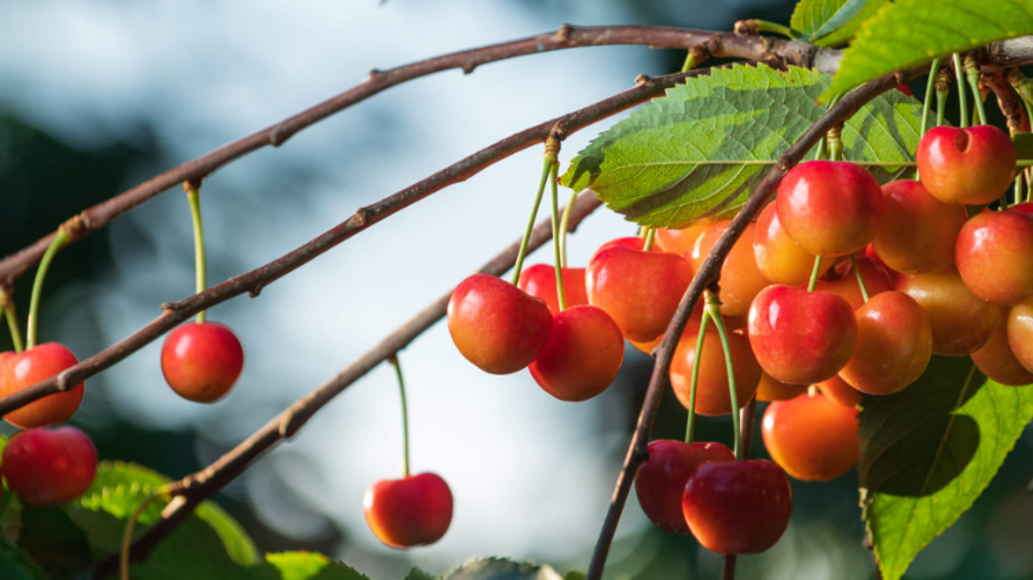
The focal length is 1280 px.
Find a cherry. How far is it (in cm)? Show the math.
Pixel: (737, 505)
Opposite edges: (684, 509), (791, 502)
Span in pixels = sqrt((791 - 684)**2 + (509 - 502)**2) = 107 px
Real span ~ 2.2 cm
Depth = focal length * real span / span in pixels = 1280 * 2.2 / 107 = 26.3 cm
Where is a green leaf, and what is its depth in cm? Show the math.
Pixel: (728, 143)
Opposite edges: (564, 179), (920, 103)
Span in pixels = sqrt((920 - 564)**2 + (179 - 103)**2) = 364 px
Real span ~ 7.8 cm
Depth = focal length * real span / span in pixels = 1280 * 7.8 / 364 = 27.4 cm
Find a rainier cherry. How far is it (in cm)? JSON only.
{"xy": [29, 375], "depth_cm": 32.6}
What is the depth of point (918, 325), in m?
0.24
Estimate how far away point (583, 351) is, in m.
0.26
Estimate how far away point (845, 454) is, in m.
0.32
